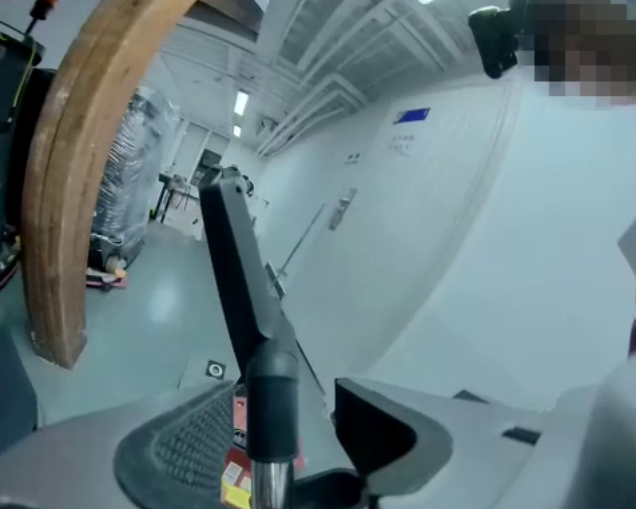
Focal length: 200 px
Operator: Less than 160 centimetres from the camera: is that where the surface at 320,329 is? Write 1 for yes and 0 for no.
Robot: 1
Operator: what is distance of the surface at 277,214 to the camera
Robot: It's 298.2 centimetres away.
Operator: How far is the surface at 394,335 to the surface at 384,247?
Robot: ~46.7 centimetres
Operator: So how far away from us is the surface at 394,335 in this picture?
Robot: Its depth is about 83.5 centimetres.
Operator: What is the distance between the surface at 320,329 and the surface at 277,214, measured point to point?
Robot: I get 215.3 centimetres.
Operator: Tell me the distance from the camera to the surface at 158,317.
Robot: 82.6 centimetres from the camera.
